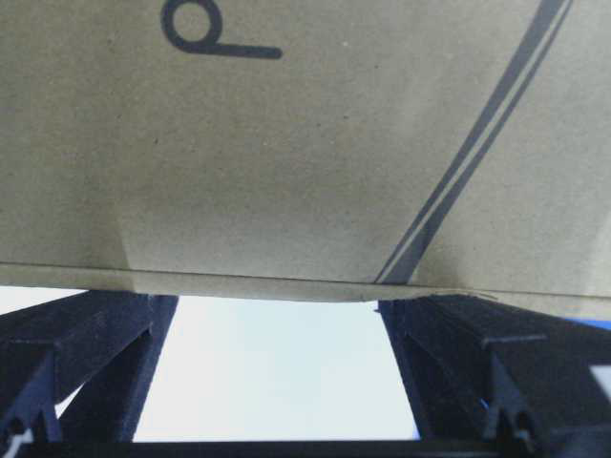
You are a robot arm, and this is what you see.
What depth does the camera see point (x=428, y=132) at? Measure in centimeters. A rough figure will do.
11 centimeters.

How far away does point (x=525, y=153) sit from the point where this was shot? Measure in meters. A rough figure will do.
0.10 meters.

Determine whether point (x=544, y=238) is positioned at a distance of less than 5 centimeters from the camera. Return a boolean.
False

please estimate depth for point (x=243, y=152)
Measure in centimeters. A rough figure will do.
11 centimeters.

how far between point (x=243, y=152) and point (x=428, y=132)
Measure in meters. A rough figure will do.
0.03 meters.

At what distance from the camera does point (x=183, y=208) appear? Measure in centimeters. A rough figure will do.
11 centimeters.

